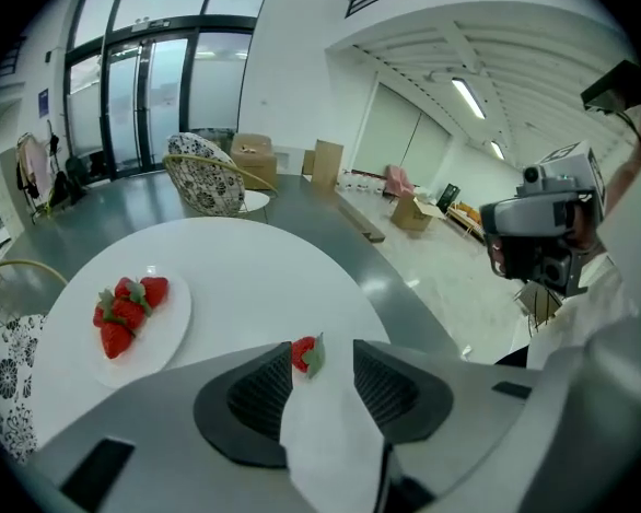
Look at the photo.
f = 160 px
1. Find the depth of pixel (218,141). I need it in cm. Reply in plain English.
I'd estimate 238cm.
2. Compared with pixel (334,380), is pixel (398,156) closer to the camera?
nope
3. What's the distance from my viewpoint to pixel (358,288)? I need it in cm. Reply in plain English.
Roughly 24cm.
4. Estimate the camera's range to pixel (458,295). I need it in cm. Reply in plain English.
Roughly 185cm from the viewpoint.
